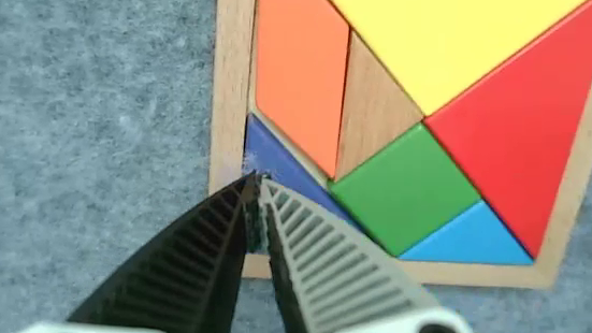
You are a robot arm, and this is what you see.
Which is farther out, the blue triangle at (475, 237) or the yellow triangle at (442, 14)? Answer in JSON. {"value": "blue triangle"}
